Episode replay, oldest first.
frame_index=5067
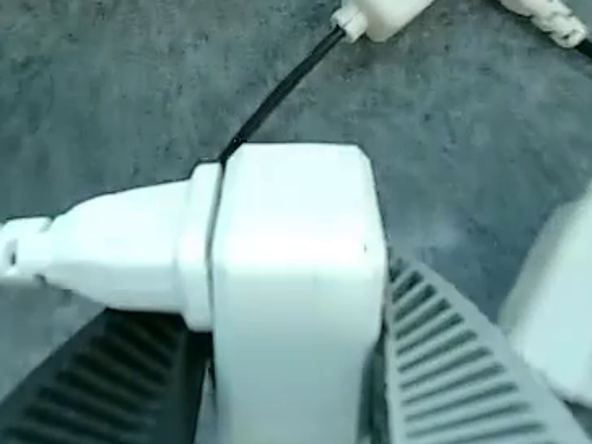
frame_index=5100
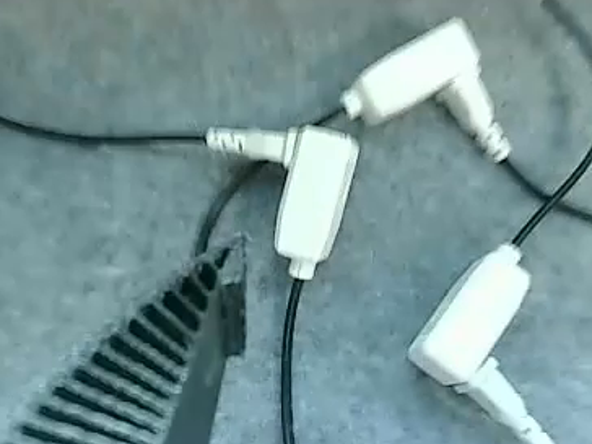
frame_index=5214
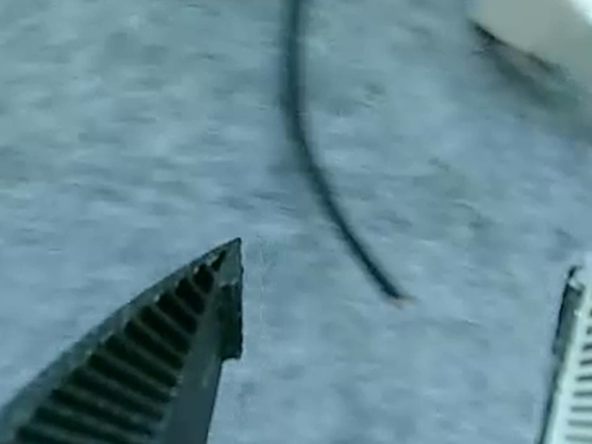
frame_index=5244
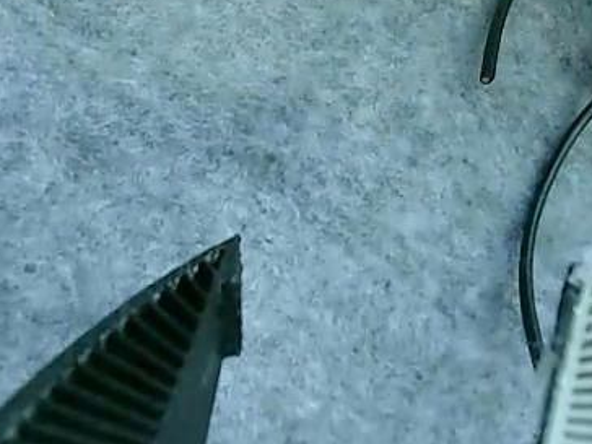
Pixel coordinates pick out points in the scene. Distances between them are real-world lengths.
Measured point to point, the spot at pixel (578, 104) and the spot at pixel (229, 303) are 14 centimetres apart.
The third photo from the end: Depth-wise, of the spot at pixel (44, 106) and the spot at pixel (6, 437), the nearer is the spot at pixel (6, 437).
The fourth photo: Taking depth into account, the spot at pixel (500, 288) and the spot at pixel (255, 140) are 7 centimetres apart.
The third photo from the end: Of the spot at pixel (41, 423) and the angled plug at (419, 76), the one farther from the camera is the angled plug at (419, 76).
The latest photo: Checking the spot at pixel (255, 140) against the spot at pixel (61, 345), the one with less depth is the spot at pixel (61, 345).
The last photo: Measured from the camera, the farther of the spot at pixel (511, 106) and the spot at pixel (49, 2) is the spot at pixel (511, 106).
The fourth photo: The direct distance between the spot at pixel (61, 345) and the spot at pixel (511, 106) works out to 13 centimetres.
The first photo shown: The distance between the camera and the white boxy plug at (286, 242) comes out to 10 centimetres.
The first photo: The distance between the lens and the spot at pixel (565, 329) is 19 centimetres.
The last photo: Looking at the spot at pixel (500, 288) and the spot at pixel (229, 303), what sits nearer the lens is the spot at pixel (229, 303).
